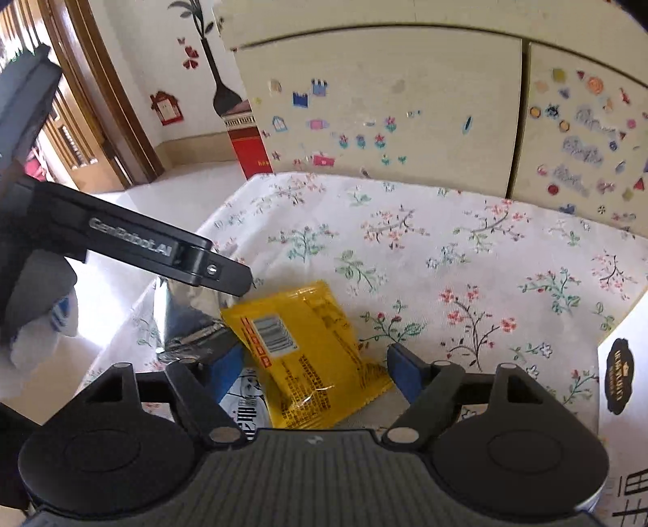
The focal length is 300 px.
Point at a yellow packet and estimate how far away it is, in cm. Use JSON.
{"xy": [299, 348], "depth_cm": 13.1}
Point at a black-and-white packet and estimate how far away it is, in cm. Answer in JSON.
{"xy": [247, 410], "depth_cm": 15.7}
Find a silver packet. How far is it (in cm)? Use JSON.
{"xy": [186, 320], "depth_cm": 14.5}
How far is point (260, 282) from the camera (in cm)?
22.0
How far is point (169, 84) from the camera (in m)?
0.851
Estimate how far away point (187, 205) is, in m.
0.908
